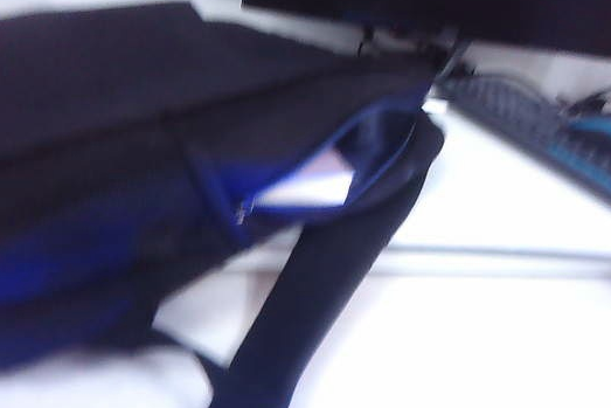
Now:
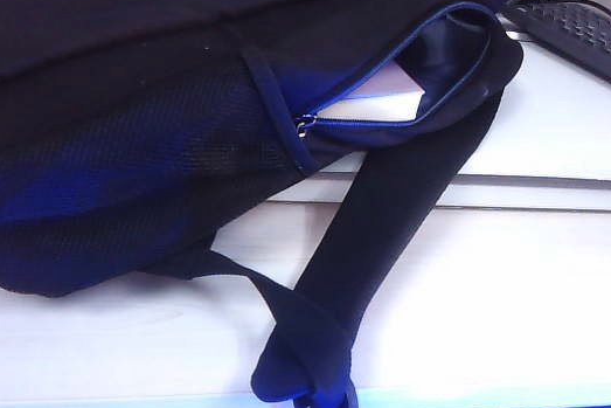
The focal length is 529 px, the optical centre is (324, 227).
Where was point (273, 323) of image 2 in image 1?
[210, 397]
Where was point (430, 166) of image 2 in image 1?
[358, 242]
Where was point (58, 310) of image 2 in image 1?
[3, 386]
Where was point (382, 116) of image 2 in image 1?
[315, 201]
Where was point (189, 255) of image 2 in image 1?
[132, 330]
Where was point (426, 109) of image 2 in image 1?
[356, 192]
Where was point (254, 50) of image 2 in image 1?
[196, 147]
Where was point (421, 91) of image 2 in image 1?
[352, 172]
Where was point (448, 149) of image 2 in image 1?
[374, 226]
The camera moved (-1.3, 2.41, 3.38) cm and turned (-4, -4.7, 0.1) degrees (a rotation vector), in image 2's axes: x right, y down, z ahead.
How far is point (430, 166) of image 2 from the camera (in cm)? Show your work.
In image 1: (358, 242)
Lens distortion: small
With the camera's turn undone = (358, 242) rotated by (4, 4.7, -0.1) degrees = (402, 205)
Parallax in y = 205 - 166 = 39 px
Pixels from centre = 205 - 227 = -22 px
Depth = (focal length * move down - pixels from centre * move ahead) / parallax = (529 * 2.41 - (-22) * 3.38) / 39 = (1274.89 - (-74.36)) / 39 = 1349.25 / 39 = 34.6 cm
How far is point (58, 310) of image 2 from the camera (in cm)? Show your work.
In image 1: (3, 386)
Lens distortion: small
With the camera's turn undone = (3, 386) rotated by (4, 4.7, -0.1) degrees = (65, 341)
Parallax in y = 341 - 310 = 31 px
Pixels from centre = 341 - 227 = 114 px
Depth = (focal length * move down - pixels from centre * move ahead) / parallax = (529 * 2.41 - 114 * 3.38) / 31 = (1274.89 - 385.32) / 31 = 889.57 / 31 = 28.7 cm
